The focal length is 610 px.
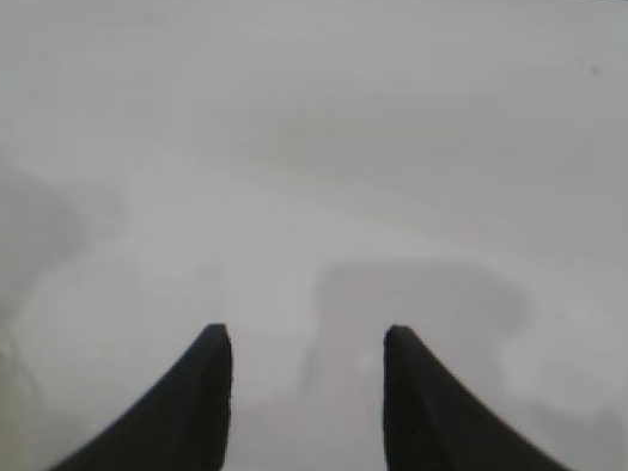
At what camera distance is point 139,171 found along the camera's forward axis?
0.277 metres

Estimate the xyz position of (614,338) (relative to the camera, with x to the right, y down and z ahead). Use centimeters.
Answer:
(10.9, 3.7, 22.7)

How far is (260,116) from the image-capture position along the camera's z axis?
0.271m

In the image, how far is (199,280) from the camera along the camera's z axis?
0.263m

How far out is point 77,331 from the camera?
10.59 inches

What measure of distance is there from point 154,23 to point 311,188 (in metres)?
0.121

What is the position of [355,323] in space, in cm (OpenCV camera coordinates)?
(1.7, 3.5, 24.6)

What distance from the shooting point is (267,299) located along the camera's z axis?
255mm

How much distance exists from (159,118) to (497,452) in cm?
23.7

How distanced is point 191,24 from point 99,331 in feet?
0.492

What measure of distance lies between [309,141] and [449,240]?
0.073 meters

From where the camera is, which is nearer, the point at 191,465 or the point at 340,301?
the point at 191,465

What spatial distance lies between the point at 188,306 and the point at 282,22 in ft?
0.454

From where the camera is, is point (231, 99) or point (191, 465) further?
point (231, 99)

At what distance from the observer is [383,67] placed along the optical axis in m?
0.267

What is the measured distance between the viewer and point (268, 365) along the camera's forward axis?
0.250 meters

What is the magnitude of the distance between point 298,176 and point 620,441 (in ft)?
0.510

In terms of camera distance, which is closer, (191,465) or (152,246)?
(191,465)

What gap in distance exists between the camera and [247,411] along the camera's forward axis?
24.9 centimetres

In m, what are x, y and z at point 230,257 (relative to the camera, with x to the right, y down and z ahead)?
(-0.036, 0.009, 0.262)

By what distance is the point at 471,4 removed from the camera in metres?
0.270
